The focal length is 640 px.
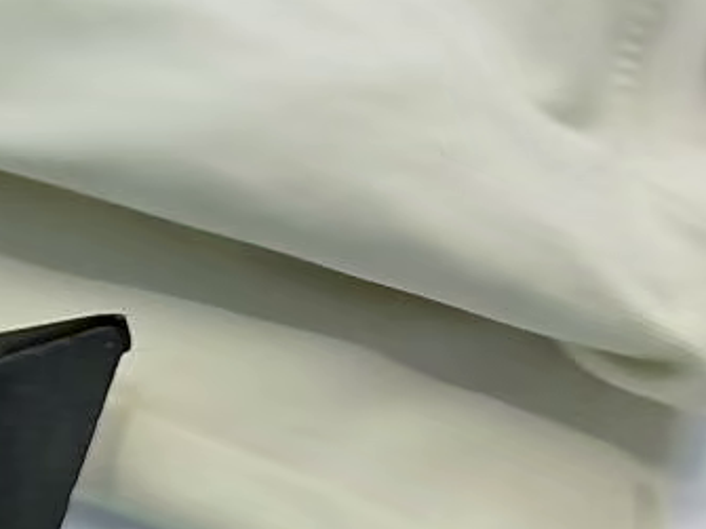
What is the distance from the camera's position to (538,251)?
105 mm

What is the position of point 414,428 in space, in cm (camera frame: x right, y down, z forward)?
(1.1, 3.0, 11.5)

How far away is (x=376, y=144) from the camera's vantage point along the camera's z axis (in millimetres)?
108

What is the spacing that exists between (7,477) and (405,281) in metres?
0.061

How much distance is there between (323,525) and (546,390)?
0.048 meters

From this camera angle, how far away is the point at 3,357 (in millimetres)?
77

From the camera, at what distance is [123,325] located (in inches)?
3.95

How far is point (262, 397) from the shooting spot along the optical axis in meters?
0.113

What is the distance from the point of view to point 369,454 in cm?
11.2

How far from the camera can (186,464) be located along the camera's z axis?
10.7 centimetres

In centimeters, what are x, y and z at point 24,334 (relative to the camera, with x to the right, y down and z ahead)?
(-4.0, 0.9, 8.4)

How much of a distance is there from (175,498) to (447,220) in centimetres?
6.4

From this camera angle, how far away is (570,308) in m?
0.106

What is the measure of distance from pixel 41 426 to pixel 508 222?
0.073 metres

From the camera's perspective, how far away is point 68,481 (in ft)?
0.297

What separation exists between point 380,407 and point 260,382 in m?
0.022

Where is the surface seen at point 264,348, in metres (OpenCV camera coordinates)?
(-0.015, 0.015, 0.116)
